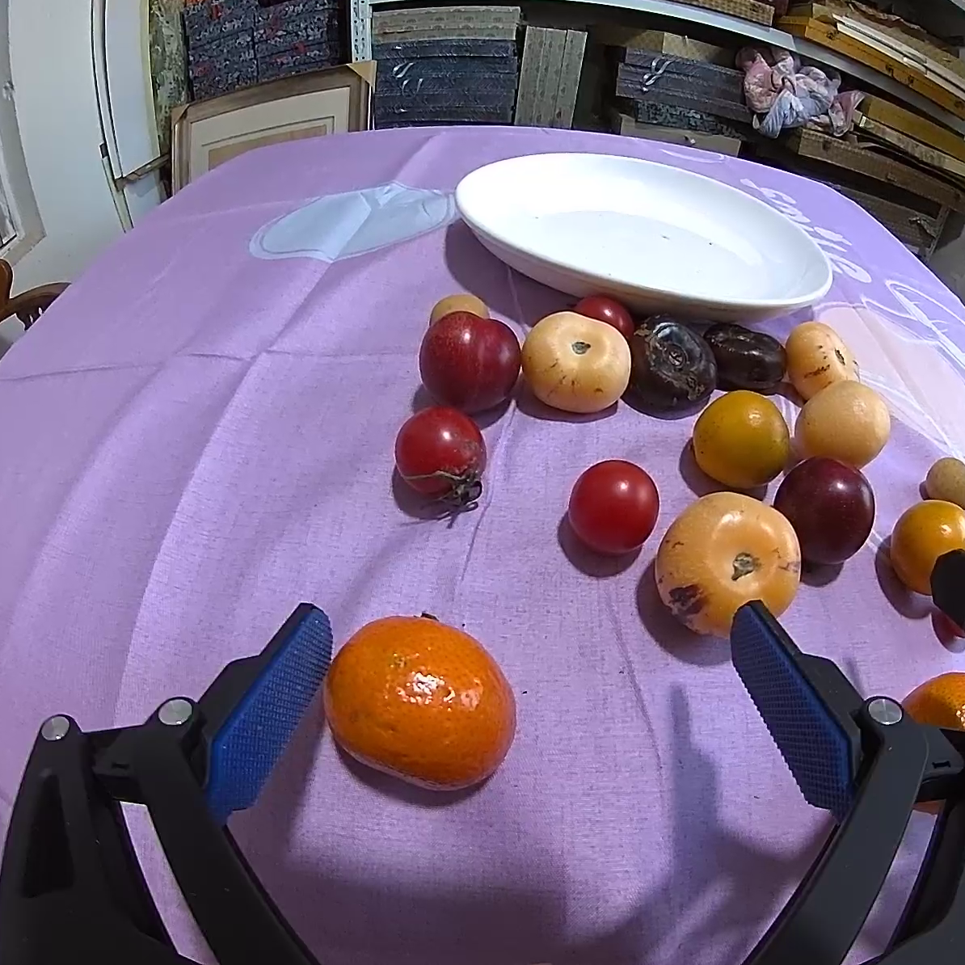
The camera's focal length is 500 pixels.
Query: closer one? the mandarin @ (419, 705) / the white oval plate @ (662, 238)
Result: mandarin
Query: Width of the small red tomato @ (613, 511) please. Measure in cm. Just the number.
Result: 2.8
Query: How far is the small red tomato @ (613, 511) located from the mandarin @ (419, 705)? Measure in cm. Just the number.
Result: 8.4
